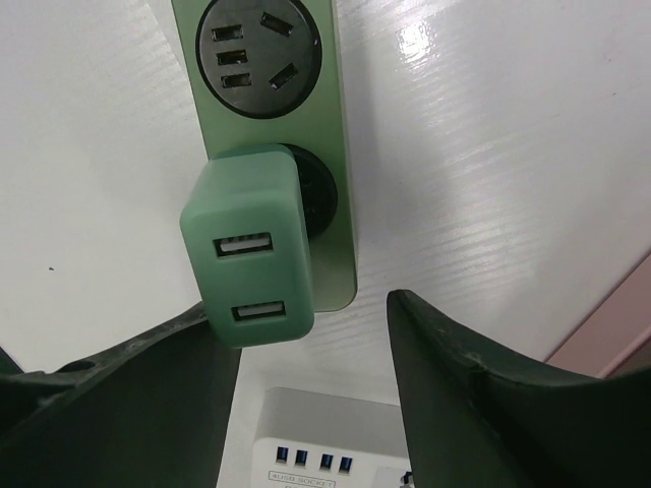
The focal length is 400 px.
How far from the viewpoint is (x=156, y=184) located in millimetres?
167

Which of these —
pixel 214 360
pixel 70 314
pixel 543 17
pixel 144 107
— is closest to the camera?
pixel 214 360

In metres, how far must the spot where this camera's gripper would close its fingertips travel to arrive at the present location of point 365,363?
0.07

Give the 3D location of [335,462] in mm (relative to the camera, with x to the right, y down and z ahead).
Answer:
(6, 110, 197)

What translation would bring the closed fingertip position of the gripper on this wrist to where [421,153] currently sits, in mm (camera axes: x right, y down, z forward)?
(41, -53, 5)

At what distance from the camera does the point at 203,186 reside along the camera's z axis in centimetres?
10.0

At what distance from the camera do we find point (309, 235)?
13.3 centimetres

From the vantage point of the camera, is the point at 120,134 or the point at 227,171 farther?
the point at 120,134

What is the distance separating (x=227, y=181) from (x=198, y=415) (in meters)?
0.06

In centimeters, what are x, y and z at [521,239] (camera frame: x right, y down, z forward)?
(8.4, -0.1, 16.8)

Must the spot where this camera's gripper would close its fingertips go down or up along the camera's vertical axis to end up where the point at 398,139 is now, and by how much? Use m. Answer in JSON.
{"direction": "up", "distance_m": 0.057}

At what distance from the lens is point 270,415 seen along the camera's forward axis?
0.20 meters

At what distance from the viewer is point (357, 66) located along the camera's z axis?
14.2cm

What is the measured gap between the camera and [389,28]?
0.446 feet

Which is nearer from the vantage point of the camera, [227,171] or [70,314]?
[227,171]

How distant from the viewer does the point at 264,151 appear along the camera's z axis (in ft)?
0.38

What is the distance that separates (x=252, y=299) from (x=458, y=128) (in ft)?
0.33

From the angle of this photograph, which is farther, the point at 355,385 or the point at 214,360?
the point at 355,385

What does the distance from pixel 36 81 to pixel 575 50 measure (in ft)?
0.65

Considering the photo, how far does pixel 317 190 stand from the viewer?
127 millimetres

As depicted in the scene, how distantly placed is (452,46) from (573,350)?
0.468 ft

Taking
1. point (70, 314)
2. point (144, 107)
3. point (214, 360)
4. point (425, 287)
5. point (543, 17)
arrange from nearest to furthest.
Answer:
point (214, 360) < point (543, 17) < point (144, 107) < point (425, 287) < point (70, 314)

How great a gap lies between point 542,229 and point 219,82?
13.8cm

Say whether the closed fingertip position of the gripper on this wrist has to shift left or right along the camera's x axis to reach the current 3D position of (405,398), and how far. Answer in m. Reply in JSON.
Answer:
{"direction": "right", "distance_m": 0.027}

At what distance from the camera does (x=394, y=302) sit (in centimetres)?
13.2

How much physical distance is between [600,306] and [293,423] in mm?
154

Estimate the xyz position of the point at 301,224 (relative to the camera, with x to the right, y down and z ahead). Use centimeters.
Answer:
(-0.5, -0.4, 10.3)
